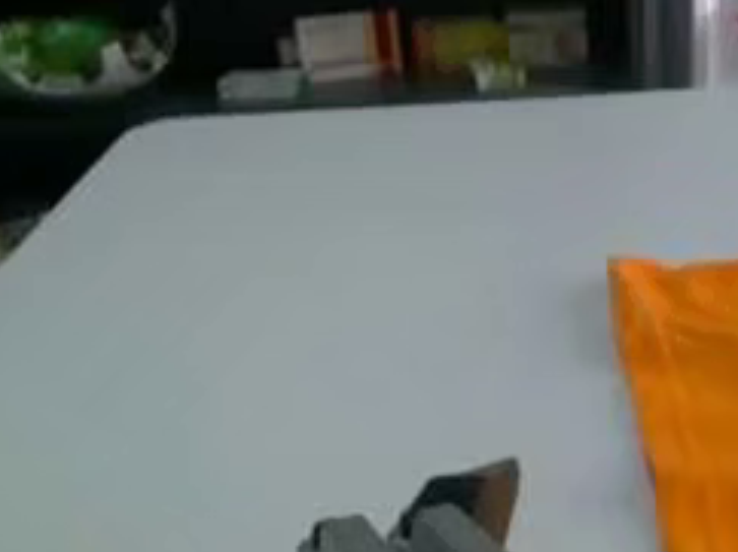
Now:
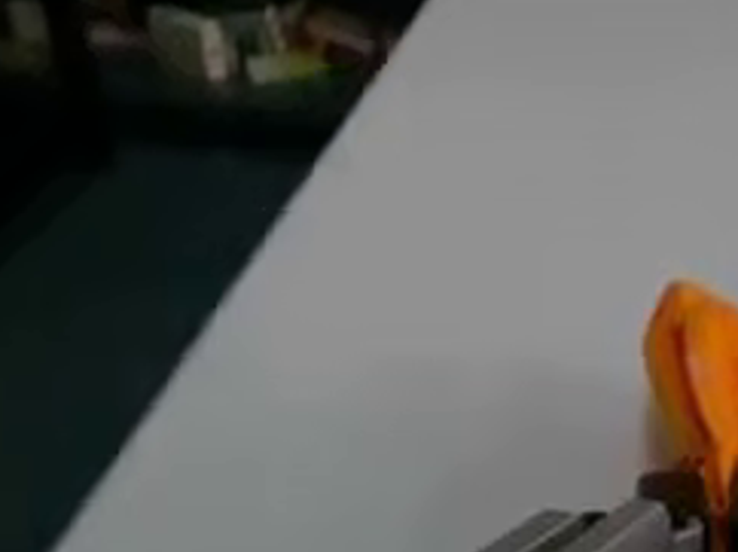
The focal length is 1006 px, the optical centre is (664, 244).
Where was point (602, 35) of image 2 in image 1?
[236, 187]
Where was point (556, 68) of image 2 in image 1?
[187, 222]
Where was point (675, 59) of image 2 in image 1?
[296, 198]
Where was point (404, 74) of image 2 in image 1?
[43, 248]
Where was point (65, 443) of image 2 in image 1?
out of view
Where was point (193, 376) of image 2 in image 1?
out of view
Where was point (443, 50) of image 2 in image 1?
[86, 222]
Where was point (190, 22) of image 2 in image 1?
out of view
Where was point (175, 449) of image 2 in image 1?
out of view
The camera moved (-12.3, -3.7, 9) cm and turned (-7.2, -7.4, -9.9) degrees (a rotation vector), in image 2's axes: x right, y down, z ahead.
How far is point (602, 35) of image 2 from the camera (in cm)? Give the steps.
Same point in image 1: (236, 187)
Lens distortion: small
With the camera's turn undone = (236, 187) rotated by (7.2, 7.4, 9.9) degrees = (401, 4)
Parallax in x = 401 - 602 = -201 px
Pixels from centre = 401 - 664 = -263 px
Depth = (focal length · move right - pixels from centre · move ahead) / parallax = (1006 · (-12.3) - (-263) · 9) / (-201) = (-12373.8 - (-2367)) / (-201) = -10006.8 / (-201) = 49.8 cm
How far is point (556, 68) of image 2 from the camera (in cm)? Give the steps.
Same point in image 1: (187, 222)
Lens distortion: small
With the camera's turn undone = (187, 222) rotated by (7.2, 7.4, 9.9) degrees = (352, 31)
Parallax in x = 352 - 556 = -204 px
Pixels from centre = 352 - 664 = -312 px
Depth = (focal length · move right - pixels from centre · move ahead) / parallax = (1006 · (-12.3) - (-312) · 9) / (-204) = (-12373.8 - (-2808)) / (-204) = -9565.8 / (-204) = 46.9 cm
